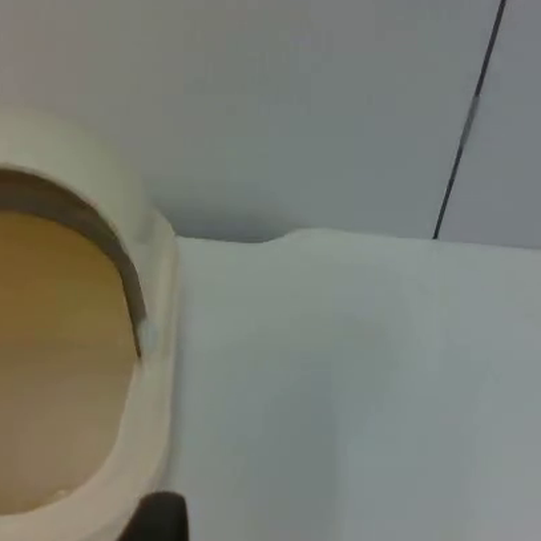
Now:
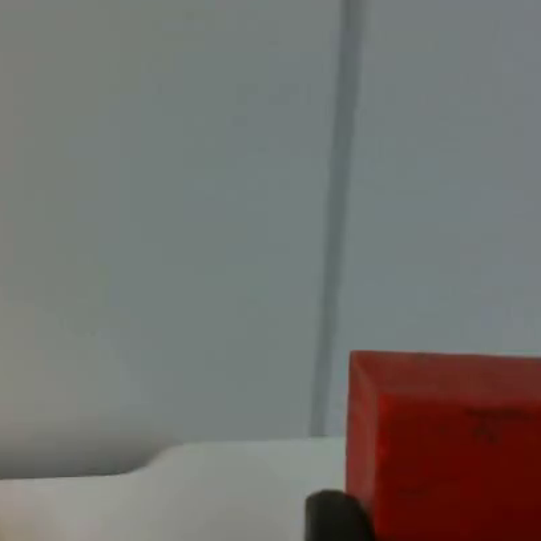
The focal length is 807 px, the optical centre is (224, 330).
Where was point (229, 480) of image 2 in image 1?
[326, 253]
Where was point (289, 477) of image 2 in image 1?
[383, 258]
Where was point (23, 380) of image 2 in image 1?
[151, 128]
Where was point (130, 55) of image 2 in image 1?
out of view
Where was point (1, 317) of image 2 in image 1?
[142, 52]
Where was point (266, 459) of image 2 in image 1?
[364, 241]
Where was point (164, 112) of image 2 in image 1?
out of view
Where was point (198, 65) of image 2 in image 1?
out of view
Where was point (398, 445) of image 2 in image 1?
moved
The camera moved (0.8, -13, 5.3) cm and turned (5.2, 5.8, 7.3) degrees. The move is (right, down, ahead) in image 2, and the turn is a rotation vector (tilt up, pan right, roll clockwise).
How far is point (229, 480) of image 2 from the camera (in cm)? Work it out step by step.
In image 1: (326, 253)
Lens distortion: small
With the camera's turn undone = (326, 253) rotated by (-5.2, -5.8, -7.3) degrees = (238, 320)
Parallax in y = 320 − 480 = -160 px
Pixels from centre = 320 − 330 = -10 px
Depth = (focal length × move down − pixels from centre × move ahead) / parallax = (807 × (-13) − (-10) × 5.3) / (-160) = (-10491 − (-53)) / (-160) = -10438 / (-160) = 65.2 cm
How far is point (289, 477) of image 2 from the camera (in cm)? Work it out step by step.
In image 1: (383, 258)
Lens distortion: small
With the camera's turn undone = (383, 258) rotated by (-5.2, -5.8, -7.3) degrees = (294, 318)
Parallax in y = 318 − 477 = -159 px
Pixels from centre = 318 − 330 = -12 px
Depth = (focal length × move down − pixels from centre × move ahead) / parallax = (807 × (-13) − (-12) × 5.3) / (-159) = (-10491 − (-63.6)) / (-159) = -10427.4 / (-159) = 65.6 cm
